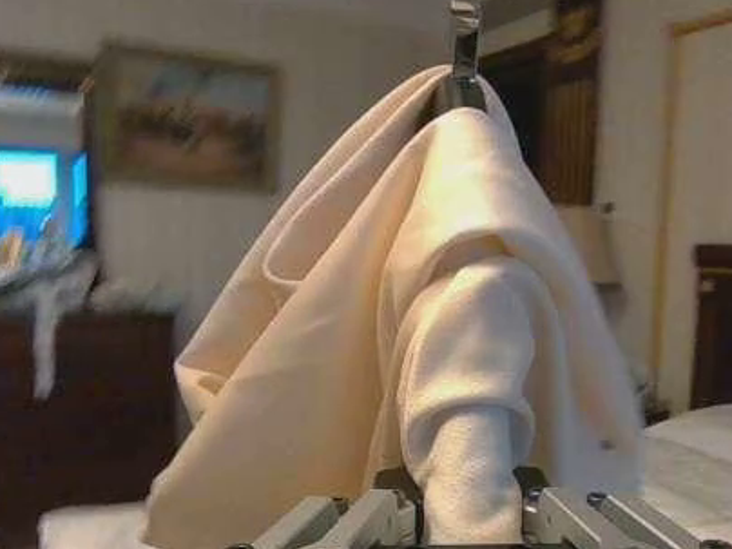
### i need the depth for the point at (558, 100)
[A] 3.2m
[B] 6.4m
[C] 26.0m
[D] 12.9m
[A]

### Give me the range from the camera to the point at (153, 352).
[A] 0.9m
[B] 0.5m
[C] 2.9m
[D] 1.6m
[C]

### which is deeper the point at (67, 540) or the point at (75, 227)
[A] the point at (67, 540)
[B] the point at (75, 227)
[B]

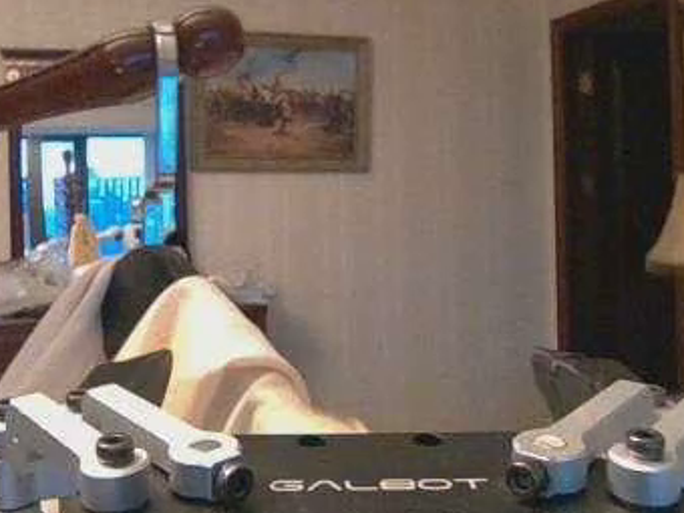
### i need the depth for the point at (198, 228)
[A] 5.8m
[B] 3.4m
[B]

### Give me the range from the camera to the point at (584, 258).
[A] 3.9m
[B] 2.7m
[A]

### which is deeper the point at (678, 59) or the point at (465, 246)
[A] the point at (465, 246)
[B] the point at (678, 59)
[A]

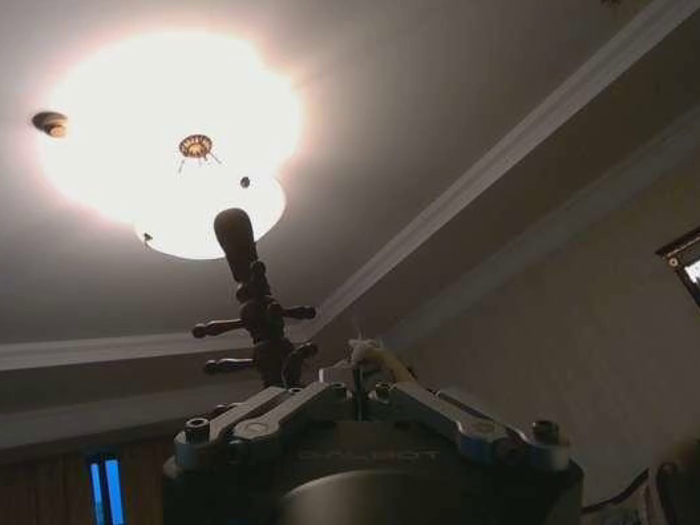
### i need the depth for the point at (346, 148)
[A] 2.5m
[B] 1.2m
[A]

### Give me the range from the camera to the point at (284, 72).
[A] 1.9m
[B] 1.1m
[A]

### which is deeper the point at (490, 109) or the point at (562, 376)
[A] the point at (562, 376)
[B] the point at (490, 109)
[A]

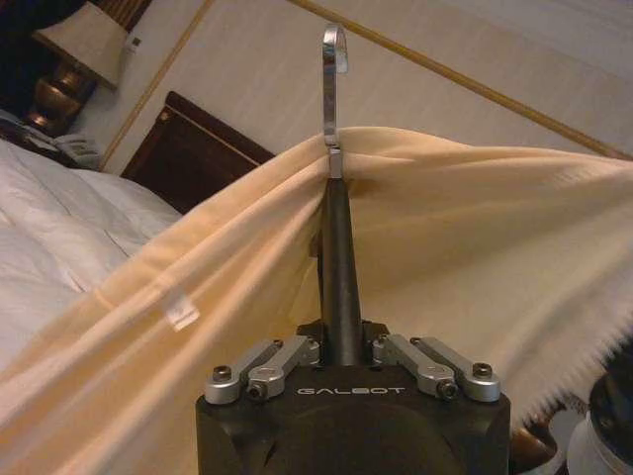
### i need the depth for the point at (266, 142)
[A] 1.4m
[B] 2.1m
[B]

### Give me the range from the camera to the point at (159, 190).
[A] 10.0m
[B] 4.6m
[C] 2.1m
[C]

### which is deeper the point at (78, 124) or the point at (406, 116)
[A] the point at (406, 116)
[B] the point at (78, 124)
[B]

